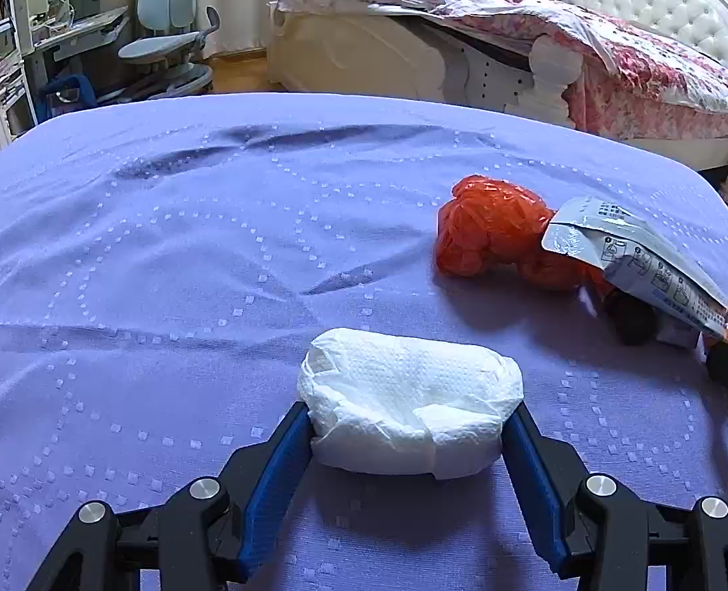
1. I'd like the distance from the camera to the point at (267, 390). Give it in cm. Round it.
14 centimetres
2. Let me know the depth of the point at (197, 262). Give it in cm. Round it.
18 centimetres
3. Distance from camera to the white paper wad at (411, 399): does it exceed 4 centimetres? True or false?
true
4. Is the point at (651, 195) nearer to the camera than the point at (241, 210), or the other way round?
the point at (241, 210)
5. What's the as-the-crow-flies distance from the white paper wad at (411, 399) to the point at (578, 503) (cm)? Round it.
5 centimetres
6. When you look at this photo, can you tell me which of the two, the point at (503, 195) or the point at (578, 503), is positioned farther away from the camera that took it?
the point at (503, 195)
